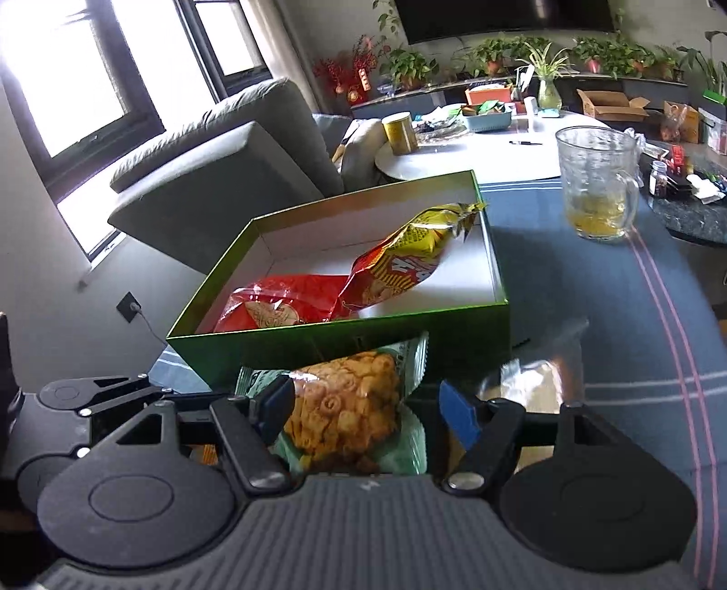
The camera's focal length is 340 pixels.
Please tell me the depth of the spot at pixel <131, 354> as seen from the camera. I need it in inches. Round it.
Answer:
Approximately 40in.
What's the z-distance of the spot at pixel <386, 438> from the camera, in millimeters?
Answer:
Around 147mm.
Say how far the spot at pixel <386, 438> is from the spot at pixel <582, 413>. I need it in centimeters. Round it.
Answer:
Estimated: 9cm.
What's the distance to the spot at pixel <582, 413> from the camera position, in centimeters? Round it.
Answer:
Somewhere near 8cm.
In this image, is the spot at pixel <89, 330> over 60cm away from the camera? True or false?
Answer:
true
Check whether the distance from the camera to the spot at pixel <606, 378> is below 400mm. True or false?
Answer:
true
